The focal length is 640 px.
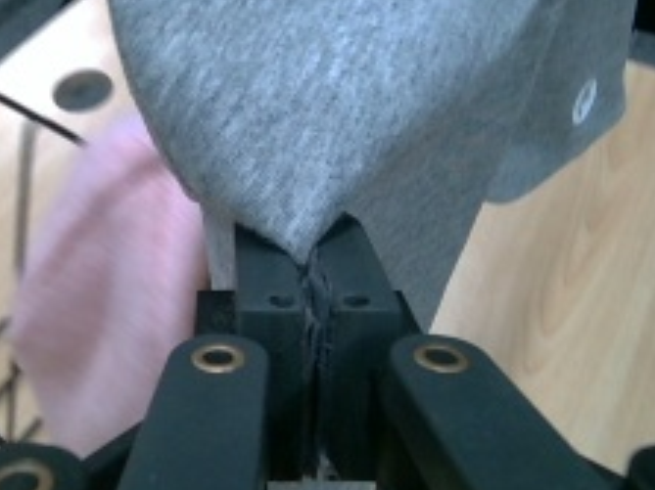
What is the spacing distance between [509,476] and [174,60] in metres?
0.071

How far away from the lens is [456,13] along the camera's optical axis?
103mm

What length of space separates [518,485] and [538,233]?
1.326ft

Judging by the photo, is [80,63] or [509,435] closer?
[509,435]

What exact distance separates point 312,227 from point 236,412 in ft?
0.136

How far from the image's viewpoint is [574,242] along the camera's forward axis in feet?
1.445

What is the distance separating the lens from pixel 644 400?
38.6 centimetres

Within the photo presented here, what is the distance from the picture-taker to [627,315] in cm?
41.5

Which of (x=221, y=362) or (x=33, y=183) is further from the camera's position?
(x=33, y=183)

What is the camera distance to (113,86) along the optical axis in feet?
1.621

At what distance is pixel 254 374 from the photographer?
0.231 feet

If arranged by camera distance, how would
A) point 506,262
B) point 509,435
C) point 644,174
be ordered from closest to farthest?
point 509,435 → point 506,262 → point 644,174

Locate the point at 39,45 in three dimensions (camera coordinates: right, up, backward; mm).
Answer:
(-248, 173, -513)

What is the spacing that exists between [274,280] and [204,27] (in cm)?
4.0

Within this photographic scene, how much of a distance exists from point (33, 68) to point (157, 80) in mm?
474

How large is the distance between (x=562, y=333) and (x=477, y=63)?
1.071 ft

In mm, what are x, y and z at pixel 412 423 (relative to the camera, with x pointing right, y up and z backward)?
(8, -18, -68)

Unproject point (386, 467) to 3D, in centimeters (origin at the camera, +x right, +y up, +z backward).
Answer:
(0.7, -2.7, -8.0)

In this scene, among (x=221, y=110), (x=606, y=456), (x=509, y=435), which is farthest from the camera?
(x=606, y=456)

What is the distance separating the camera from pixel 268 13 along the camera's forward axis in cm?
9.5

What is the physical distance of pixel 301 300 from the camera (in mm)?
86

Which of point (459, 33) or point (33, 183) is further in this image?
point (33, 183)

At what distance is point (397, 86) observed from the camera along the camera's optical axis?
0.326ft
